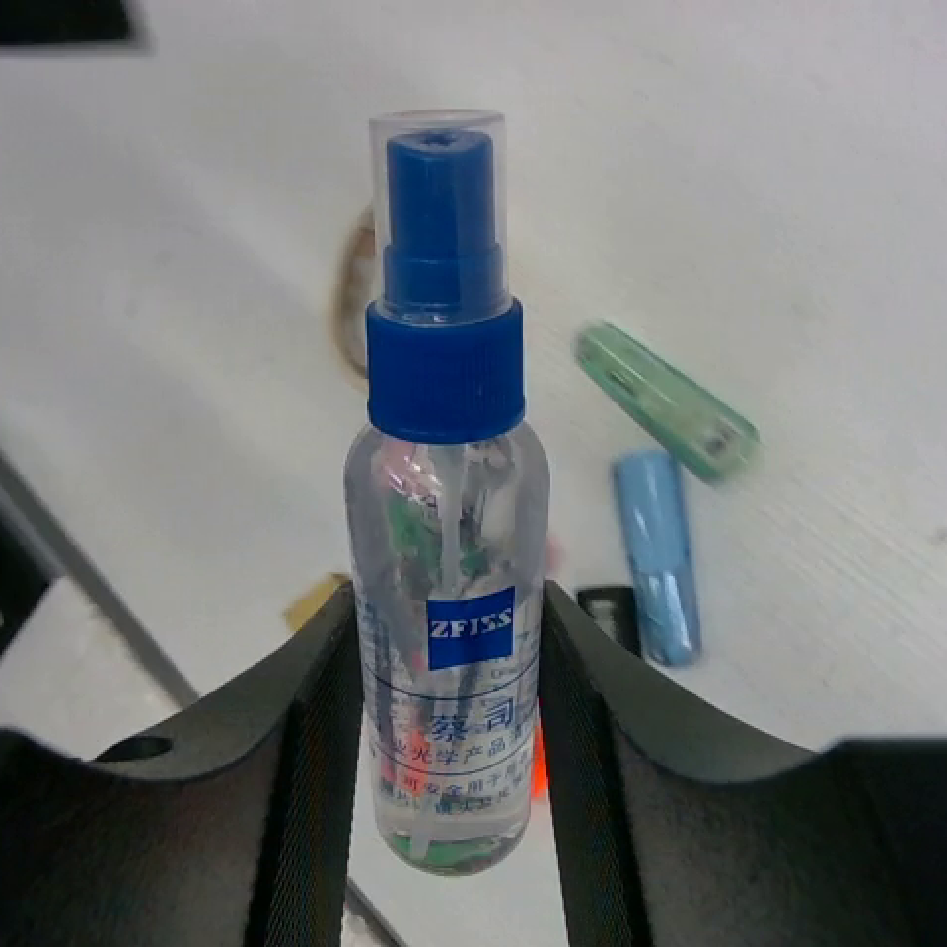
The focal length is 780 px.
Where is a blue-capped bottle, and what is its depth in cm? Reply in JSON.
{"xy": [446, 478], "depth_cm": 10.5}
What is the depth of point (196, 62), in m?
0.43
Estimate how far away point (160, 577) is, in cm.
39.4
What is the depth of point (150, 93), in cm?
44.1
